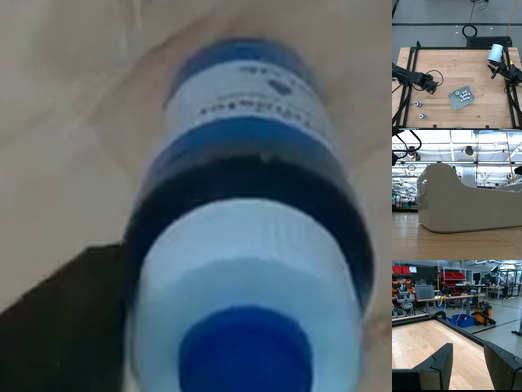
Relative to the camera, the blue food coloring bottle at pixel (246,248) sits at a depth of 3.8 in.
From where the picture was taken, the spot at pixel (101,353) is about 3.5 in away.
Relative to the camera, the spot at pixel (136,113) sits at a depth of 7.2 in.
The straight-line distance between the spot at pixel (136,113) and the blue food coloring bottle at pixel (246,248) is 3.6 in.
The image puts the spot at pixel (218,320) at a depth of 3.8 in.
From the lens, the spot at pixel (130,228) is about 4.3 in away.
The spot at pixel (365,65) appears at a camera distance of 6.9 in.
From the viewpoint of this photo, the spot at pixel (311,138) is 4.8 in away.
